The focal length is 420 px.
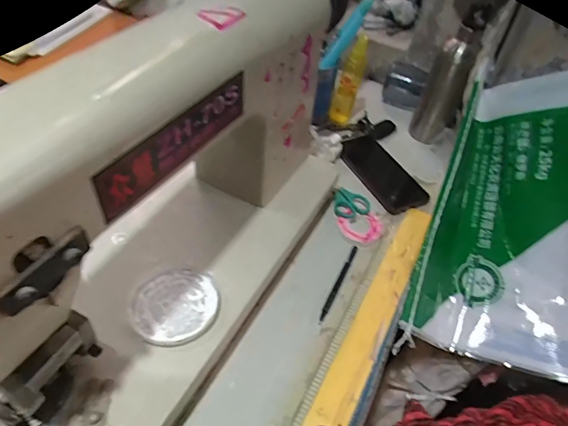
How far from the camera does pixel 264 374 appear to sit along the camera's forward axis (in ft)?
1.479

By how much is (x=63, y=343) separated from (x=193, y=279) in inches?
5.89

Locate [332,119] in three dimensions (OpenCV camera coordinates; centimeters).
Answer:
(9.0, -17.4, 78.3)

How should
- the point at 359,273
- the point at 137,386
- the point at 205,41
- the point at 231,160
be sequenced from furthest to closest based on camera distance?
the point at 359,273, the point at 231,160, the point at 137,386, the point at 205,41

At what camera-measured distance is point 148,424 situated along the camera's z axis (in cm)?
35.5

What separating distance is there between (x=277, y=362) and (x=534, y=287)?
37.5cm

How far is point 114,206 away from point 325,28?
0.324 metres

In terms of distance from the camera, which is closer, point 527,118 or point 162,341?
point 162,341

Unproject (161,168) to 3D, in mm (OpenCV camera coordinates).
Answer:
(-90, -33, 309)

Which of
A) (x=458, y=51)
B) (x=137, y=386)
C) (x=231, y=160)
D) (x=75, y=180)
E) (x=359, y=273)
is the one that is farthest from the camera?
(x=458, y=51)

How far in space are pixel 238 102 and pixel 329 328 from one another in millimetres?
280

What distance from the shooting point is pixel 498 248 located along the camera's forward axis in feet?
2.080

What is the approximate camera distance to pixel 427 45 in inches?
32.01

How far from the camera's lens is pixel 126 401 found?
0.366m

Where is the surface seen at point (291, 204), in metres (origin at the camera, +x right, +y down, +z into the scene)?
(0.010, -0.011, 0.554)

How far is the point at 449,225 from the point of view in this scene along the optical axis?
651 millimetres

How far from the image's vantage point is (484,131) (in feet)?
2.320

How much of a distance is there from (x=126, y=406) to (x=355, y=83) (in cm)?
58.8

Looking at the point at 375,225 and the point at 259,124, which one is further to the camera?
the point at 375,225

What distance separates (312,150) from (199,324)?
1.092 feet

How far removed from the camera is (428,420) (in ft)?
1.054

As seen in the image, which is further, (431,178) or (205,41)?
(431,178)

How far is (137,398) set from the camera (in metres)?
0.369
